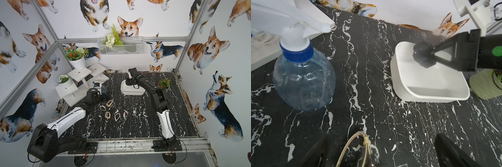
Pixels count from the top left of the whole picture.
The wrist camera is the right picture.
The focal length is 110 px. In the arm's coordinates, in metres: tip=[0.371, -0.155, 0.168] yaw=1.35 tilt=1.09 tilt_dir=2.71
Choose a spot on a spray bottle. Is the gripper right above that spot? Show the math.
Spray bottle: at (303, 82)
Spot straight below the gripper: (354, 147)
Error right in the image ≈ -0.090 m
Error up in the image ≈ 0.064 m
Image right, in the arm's axes = (cos(yaw), sin(yaw)) = (cos(1.35), sin(1.35)) = (0.219, 0.976)
Image up, in the arm's axes = (-sin(yaw), cos(yaw)) = (-0.976, 0.219)
Move = error right × image right + error up × image up = -0.090 × (0.219, 0.976) + 0.064 × (-0.976, 0.219) = (-0.082, -0.074) m
Target = tip + move = (0.371, -0.155) + (-0.082, -0.074) = (0.289, -0.229) m
Distance to move = √((-0.082)² + (-0.074)²) = 0.110 m
Lined up (within 0.02 m)? 0.110 ≥ 0.02, so no
